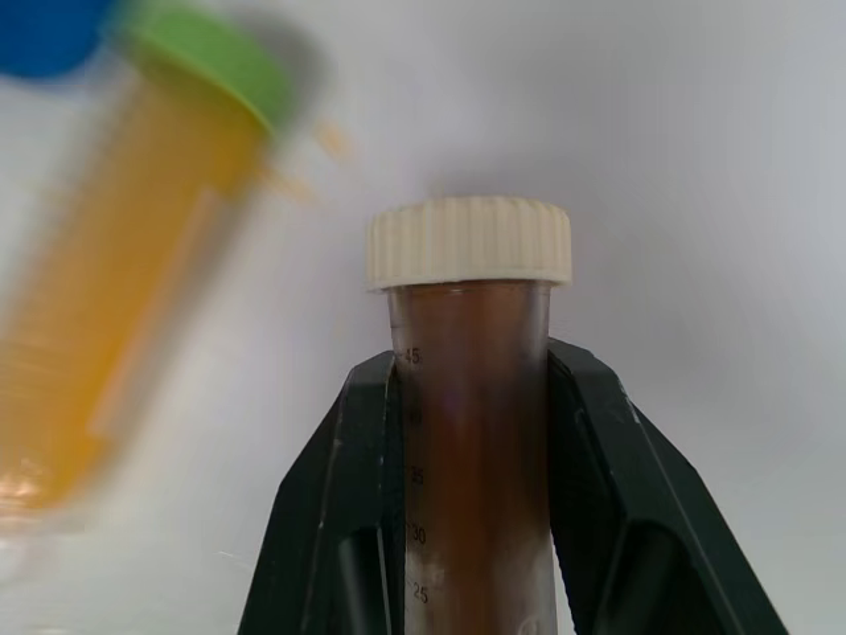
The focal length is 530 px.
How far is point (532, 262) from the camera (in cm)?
7.7
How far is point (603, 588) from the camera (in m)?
0.063
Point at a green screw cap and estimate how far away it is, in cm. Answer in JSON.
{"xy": [194, 40], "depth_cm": 10.7}
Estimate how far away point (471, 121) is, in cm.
13.6
